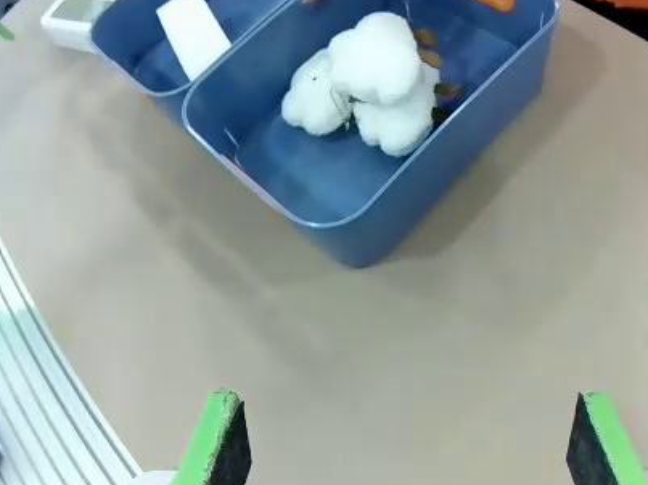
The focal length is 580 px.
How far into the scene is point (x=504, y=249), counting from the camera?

17.1 inches

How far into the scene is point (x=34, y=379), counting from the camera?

27.2 inches

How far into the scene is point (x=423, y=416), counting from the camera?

15.8 inches

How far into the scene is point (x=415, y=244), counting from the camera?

18.0 inches

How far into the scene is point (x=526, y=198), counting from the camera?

17.6 inches

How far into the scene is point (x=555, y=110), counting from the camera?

18.7 inches

